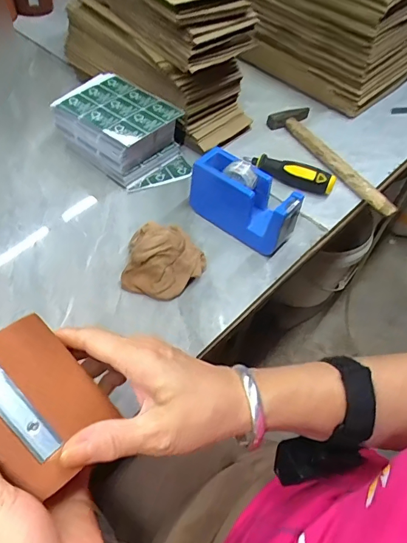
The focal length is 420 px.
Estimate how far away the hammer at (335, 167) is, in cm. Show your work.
Edge pixels: (274, 112), (397, 208)
Physical size across the view ≈ 22.7 cm
Apparent size = sqrt((397 - 274)^2 + (208 - 112)^2) = 156 px
Distance from the camera = focal length * physical size / apparent size = 420 * 22.7 / 156 = 61.1 cm
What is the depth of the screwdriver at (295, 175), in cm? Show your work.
Edge pixels: (243, 158), (334, 186)
Physical size across the view ≈ 13.1 cm
Apparent size = sqrt((334 - 243)^2 + (186 - 158)^2) = 95 px
Distance from the camera = focal length * physical size / apparent size = 420 * 13.1 / 95 = 57.9 cm
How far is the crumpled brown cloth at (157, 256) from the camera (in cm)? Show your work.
Edge pixels: (128, 247), (206, 267)
Physical size across the view ≈ 8.9 cm
Apparent size = sqrt((206 - 128)^2 + (267 - 247)^2) = 81 px
Distance from the camera = focal length * physical size / apparent size = 420 * 8.9 / 81 = 46.1 cm
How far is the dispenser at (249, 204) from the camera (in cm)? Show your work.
Edge pixels: (191, 172), (293, 230)
Physical size across the view ≈ 14.1 cm
Apparent size = sqrt((293 - 191)^2 + (230 - 172)^2) = 117 px
Distance from the camera = focal length * physical size / apparent size = 420 * 14.1 / 117 = 50.6 cm
